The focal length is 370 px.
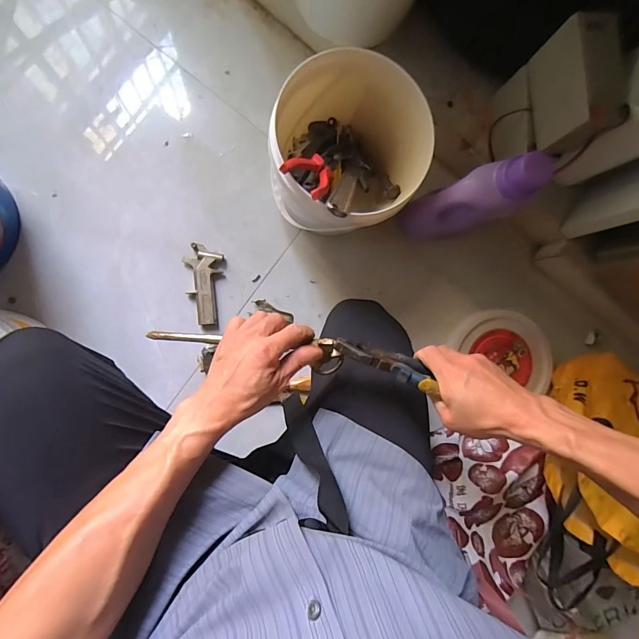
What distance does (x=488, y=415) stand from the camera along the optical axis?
37.9cm

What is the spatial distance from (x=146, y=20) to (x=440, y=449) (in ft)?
6.947

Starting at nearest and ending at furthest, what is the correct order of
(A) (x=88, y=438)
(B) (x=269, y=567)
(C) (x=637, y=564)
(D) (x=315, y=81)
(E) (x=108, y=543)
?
(B) (x=269, y=567), (E) (x=108, y=543), (A) (x=88, y=438), (D) (x=315, y=81), (C) (x=637, y=564)

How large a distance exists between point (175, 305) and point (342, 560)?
0.526 m

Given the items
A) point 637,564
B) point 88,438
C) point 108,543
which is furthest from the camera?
point 637,564

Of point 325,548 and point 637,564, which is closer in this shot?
point 325,548

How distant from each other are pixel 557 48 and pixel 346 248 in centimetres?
41.2

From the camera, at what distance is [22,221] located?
63.7cm

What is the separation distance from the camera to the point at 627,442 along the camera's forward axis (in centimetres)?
31.7

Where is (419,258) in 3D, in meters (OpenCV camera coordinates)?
(0.195, -0.118, 0.713)

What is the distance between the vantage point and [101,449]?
0.377 m

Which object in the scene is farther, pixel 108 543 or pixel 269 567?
pixel 108 543

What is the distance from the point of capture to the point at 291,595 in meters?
0.256

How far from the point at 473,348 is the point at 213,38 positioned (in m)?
0.759

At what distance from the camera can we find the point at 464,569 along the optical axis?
39.0cm

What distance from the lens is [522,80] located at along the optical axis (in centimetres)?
58.8

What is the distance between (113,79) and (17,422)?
185.4cm

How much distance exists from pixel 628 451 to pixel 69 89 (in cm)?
204.3

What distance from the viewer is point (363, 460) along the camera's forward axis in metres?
0.443

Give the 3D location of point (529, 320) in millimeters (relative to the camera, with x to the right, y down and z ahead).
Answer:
(420, 2, 733)

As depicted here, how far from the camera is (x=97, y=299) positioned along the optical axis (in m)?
0.646

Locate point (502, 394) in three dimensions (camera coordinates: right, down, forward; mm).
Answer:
(189, 78, 379)

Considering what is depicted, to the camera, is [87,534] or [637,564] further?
[637,564]
